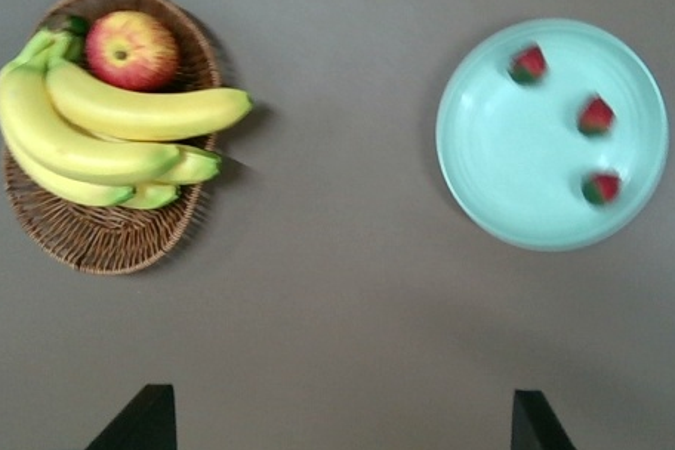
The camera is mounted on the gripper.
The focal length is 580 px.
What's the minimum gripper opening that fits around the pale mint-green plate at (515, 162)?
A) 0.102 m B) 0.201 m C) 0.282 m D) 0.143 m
B)
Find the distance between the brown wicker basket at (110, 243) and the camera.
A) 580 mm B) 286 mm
A)
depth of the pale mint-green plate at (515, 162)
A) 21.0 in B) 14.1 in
A)
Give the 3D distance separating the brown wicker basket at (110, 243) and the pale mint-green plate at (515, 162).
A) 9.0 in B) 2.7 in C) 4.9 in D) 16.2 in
D)
